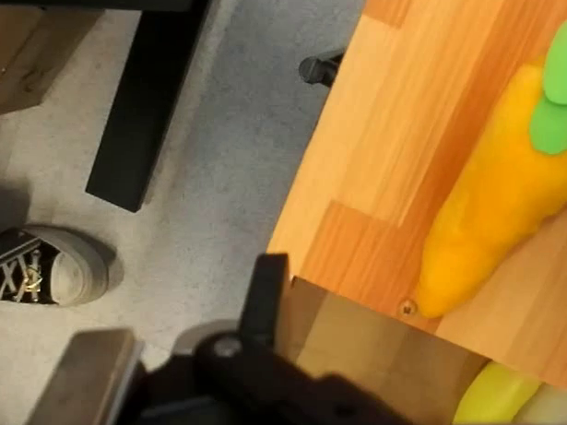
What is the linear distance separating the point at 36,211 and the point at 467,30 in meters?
0.828

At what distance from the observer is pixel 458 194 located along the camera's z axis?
0.826 ft

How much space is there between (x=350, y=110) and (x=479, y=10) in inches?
2.46

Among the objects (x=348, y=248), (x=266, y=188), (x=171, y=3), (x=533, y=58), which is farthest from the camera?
(x=266, y=188)

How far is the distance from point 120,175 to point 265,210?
193mm

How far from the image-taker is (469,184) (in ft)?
0.809

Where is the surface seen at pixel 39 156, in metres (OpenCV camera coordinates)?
(-0.324, -0.076, 0.948)

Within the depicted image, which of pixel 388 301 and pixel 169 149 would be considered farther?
pixel 169 149

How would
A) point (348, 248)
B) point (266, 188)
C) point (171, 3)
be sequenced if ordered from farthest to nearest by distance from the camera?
point (266, 188), point (171, 3), point (348, 248)

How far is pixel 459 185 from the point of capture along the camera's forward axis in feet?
0.831

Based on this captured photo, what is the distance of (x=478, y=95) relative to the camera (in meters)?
0.258

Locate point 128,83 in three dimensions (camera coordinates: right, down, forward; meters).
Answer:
(-0.191, -0.162, 0.871)

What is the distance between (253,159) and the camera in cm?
89.9

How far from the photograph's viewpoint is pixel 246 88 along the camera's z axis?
875 mm

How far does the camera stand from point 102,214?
955 mm

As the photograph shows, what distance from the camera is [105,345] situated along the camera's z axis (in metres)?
0.113

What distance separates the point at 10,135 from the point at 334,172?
777 millimetres

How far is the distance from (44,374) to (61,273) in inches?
9.04

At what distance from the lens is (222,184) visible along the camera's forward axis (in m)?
0.916

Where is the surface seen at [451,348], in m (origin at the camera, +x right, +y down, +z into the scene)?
(0.099, 0.080, 0.391)

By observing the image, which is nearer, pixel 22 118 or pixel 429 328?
pixel 429 328

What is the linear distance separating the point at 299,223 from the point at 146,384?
0.574 ft
